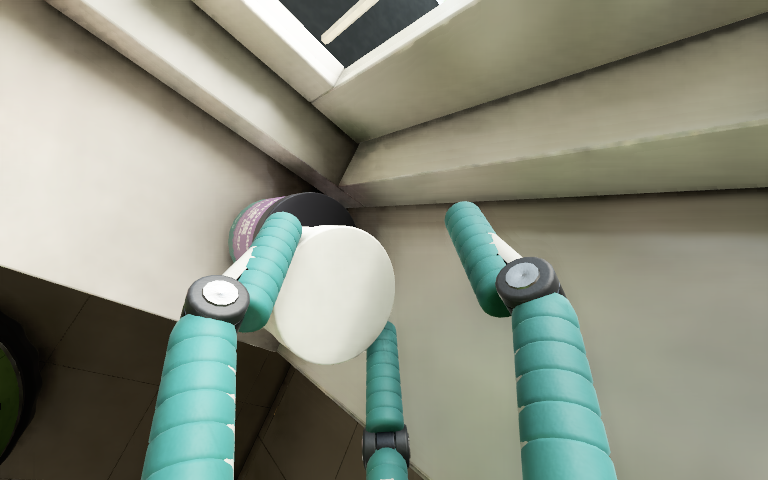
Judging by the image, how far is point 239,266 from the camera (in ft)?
0.305

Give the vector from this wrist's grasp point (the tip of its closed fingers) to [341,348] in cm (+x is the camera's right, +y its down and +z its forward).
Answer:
(-1.4, 2.9, 0.5)

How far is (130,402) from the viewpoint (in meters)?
1.046

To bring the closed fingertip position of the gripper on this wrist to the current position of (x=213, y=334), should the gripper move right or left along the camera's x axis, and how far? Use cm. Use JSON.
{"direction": "left", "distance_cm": 3.4}

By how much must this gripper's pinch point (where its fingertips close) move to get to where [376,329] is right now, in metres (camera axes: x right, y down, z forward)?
(0.000, 0.025, 0.016)

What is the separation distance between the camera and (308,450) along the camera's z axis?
1.067 meters

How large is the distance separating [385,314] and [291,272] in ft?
0.161

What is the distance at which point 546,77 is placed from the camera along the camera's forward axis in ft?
0.598

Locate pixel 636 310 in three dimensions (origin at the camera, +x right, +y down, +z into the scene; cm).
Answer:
(10.9, 3.0, 14.3)

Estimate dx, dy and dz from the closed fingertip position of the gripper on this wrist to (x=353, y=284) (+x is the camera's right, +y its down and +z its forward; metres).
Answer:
(-0.010, 0.004, 0.007)

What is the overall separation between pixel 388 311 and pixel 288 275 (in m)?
0.051

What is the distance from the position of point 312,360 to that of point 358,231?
0.053 m

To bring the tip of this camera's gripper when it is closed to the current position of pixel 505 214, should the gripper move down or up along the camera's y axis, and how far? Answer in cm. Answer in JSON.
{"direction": "up", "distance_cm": 3.1}

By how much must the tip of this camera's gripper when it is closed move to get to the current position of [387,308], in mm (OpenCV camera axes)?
(4, 16, 19)

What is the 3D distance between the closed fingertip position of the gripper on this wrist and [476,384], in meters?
0.094

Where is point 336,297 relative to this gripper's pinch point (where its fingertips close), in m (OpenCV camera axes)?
(-0.016, 0.008, 0.003)

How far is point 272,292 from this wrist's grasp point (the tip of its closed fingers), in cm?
4.7

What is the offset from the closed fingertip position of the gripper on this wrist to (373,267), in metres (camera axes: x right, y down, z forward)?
(-0.002, -0.003, 0.013)

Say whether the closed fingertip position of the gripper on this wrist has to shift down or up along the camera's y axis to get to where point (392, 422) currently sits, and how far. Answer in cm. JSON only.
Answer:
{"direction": "down", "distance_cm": 4.9}

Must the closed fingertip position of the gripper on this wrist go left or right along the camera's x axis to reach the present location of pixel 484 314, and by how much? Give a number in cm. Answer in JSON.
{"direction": "right", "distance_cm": 6.1}
